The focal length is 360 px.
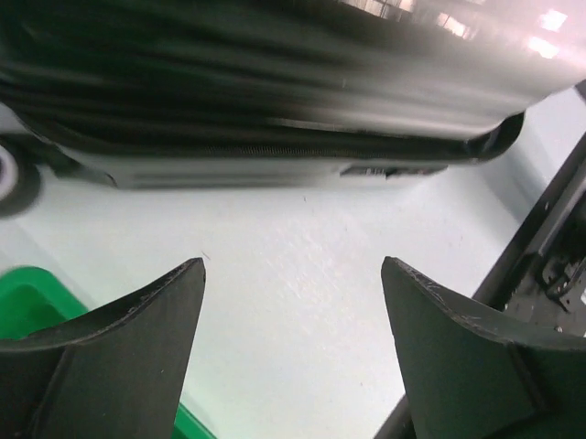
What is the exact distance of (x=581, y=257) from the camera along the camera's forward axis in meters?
0.457

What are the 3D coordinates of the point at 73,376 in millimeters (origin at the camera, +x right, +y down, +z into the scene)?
(-39, 28, 63)

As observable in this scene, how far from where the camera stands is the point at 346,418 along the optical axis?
325mm

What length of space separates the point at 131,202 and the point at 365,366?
26.3cm

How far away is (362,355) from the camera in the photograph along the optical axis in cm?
34.4

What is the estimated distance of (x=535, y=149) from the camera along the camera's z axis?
503mm

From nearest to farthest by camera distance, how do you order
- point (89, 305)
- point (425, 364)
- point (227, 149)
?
point (425, 364) < point (227, 149) < point (89, 305)

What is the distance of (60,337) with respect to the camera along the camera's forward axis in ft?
0.237

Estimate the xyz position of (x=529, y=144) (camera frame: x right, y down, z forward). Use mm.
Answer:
(339, -106, 501)

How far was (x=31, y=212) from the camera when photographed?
0.272 m

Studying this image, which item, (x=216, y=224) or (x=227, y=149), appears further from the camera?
(x=216, y=224)

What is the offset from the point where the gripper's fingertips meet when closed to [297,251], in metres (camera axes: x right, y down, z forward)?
(0.006, 0.014, 0.192)

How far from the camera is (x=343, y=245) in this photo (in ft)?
1.184

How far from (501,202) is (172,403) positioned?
0.469 metres

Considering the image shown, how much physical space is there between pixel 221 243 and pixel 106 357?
9.68 inches

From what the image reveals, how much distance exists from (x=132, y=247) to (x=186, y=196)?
0.205 ft

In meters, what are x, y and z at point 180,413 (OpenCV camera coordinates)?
(-0.075, 0.133, 0.238)

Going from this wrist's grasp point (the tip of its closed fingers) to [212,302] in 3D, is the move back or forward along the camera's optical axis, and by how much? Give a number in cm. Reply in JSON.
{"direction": "forward", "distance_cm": 15.6}

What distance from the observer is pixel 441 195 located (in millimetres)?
421

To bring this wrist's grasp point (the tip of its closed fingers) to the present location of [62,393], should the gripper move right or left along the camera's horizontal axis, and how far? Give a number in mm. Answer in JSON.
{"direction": "left", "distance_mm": 37}

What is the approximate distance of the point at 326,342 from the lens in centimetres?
33.3

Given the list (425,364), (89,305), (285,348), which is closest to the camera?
(425,364)

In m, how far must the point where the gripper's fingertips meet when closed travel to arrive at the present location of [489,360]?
0.093

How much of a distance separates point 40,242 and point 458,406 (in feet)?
0.983

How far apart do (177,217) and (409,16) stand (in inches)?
9.20

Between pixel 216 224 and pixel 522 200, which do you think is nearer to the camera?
pixel 216 224

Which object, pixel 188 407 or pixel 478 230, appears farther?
pixel 478 230
